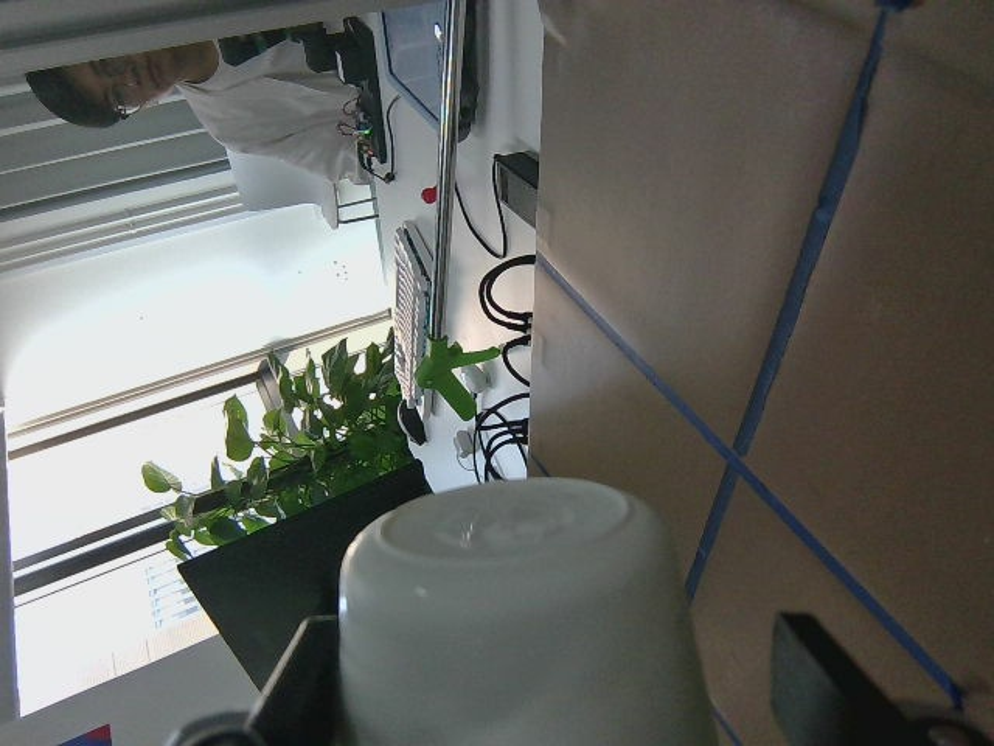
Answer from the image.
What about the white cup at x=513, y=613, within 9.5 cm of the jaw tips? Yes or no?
yes

